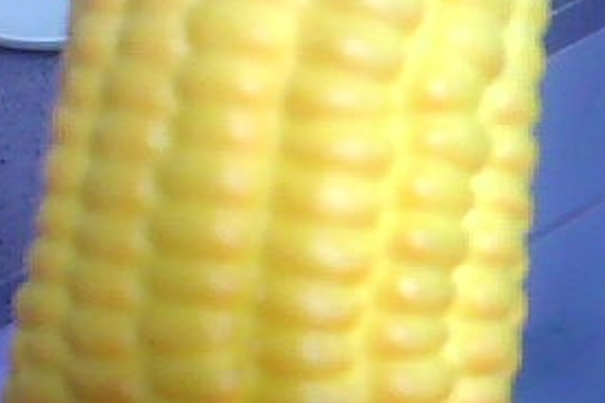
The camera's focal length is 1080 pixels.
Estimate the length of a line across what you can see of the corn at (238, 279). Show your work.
Physical size ≈ 4.5 cm
Edges: (29, 257), (521, 309)
Apparent size = sqrt((521 - 29)^2 + (309 - 257)^2) = 495 px
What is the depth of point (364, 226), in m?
0.087
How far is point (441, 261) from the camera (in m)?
0.091
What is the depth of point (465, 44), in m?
0.091
